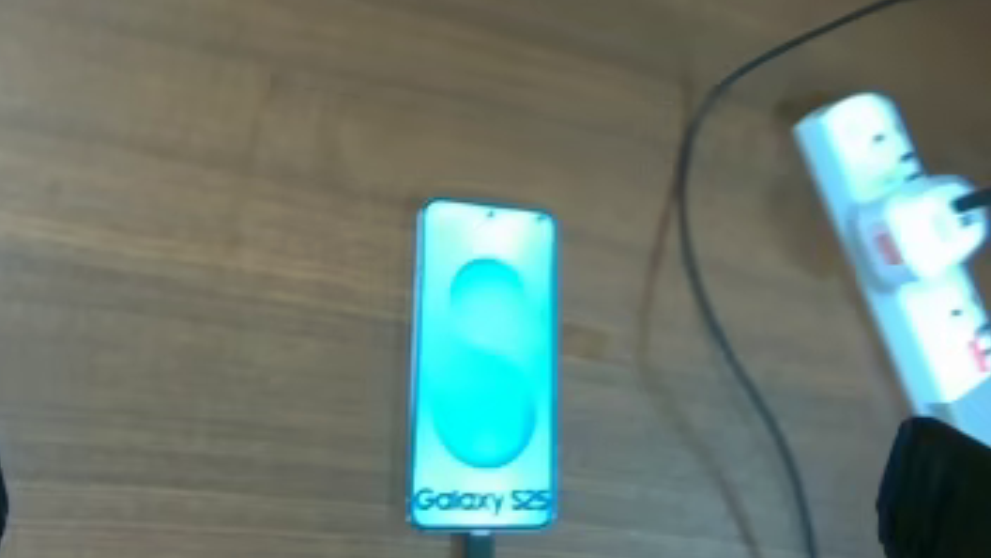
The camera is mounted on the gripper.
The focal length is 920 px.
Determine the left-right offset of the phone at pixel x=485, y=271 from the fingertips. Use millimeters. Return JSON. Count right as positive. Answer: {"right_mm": 16}
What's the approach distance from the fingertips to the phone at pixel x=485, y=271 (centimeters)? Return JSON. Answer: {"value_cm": 29.2}
